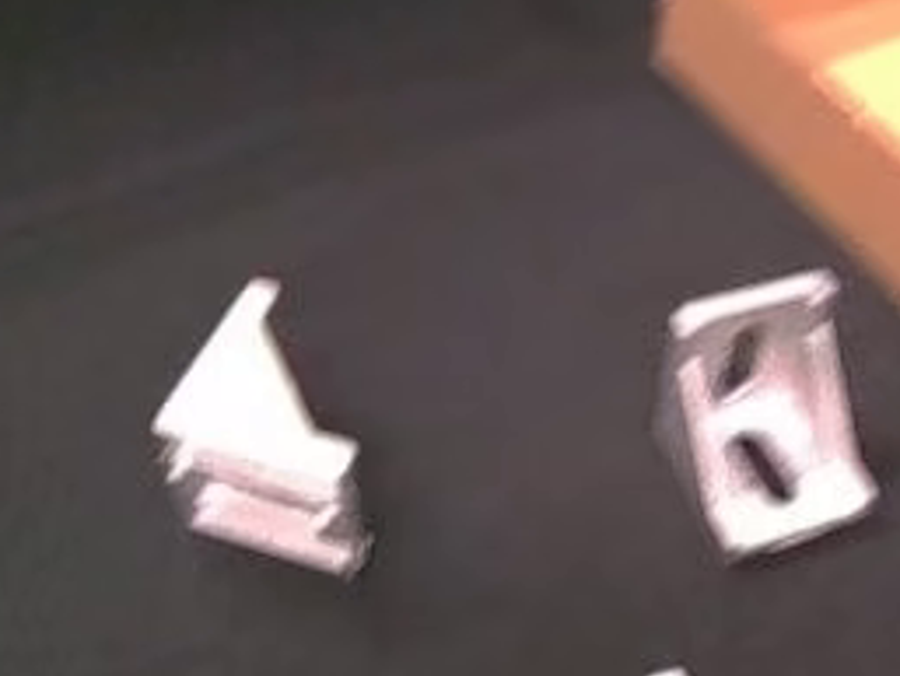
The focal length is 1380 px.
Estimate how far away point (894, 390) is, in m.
0.337
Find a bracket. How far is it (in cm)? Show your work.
Location: (264, 481)
Opposite edges: (203, 345), (311, 565)
Size in pixels = √((311 − 203)² + (565 − 345)²) = 245 px
Actual size ≈ 5.0 cm
Depth = focal length × actual size ÷ size in pixels = 1380 × 5.0 ÷ 245 = 28.2 cm
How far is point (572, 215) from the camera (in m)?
0.364
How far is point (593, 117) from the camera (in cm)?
39.1
